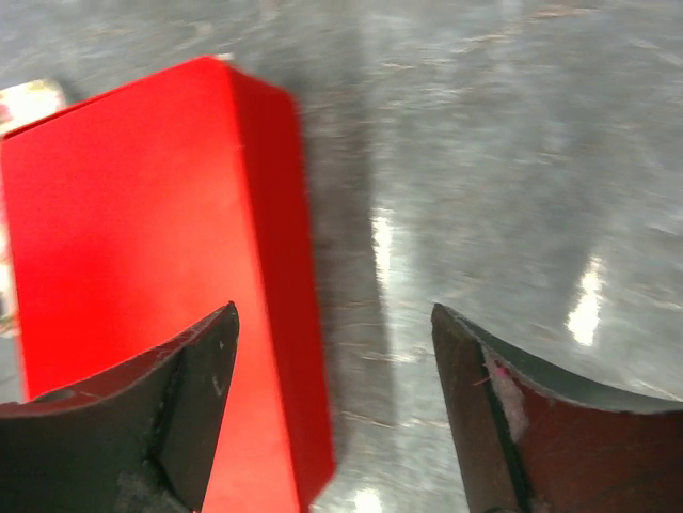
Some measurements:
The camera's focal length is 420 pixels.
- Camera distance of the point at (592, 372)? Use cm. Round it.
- The point at (592, 372) sits about 19 centimetres away.
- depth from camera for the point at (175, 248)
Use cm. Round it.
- 20 centimetres, roughly.
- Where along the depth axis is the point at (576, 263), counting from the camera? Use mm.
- The point at (576, 263) sits about 189 millimetres away.
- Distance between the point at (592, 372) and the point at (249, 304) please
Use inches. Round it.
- Looks like 6 inches.
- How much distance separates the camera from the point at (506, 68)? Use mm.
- It's about 194 millimetres away.
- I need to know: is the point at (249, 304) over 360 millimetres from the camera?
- No
